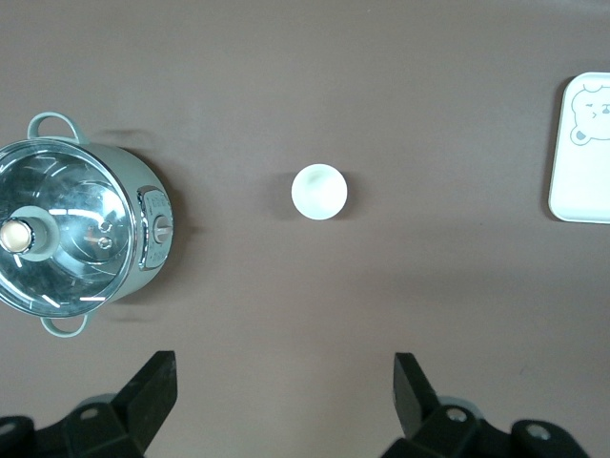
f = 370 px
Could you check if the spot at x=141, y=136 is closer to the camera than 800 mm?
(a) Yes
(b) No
a
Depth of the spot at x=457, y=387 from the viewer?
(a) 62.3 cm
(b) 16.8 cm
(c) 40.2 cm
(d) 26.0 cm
a
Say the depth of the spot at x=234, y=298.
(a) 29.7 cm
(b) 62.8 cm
b
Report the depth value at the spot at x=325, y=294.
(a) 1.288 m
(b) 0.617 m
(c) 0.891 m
b
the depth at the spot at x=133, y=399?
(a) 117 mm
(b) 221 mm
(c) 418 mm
a
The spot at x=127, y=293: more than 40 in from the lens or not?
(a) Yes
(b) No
b
